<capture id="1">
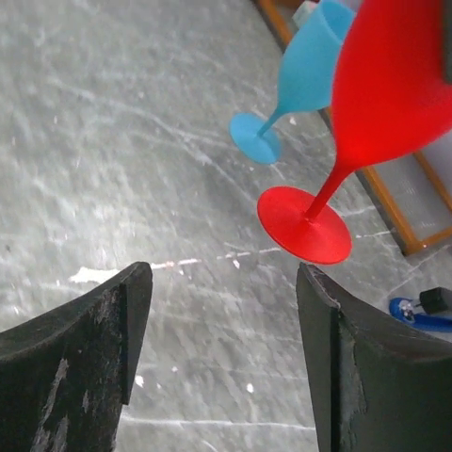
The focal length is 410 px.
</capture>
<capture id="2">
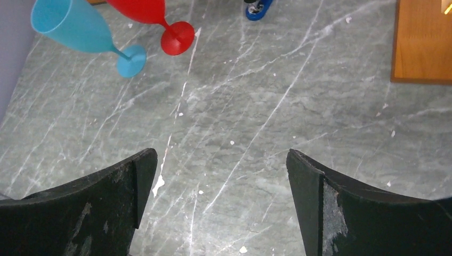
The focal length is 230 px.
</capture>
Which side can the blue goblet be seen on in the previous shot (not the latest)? Right.
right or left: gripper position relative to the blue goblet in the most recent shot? Right.
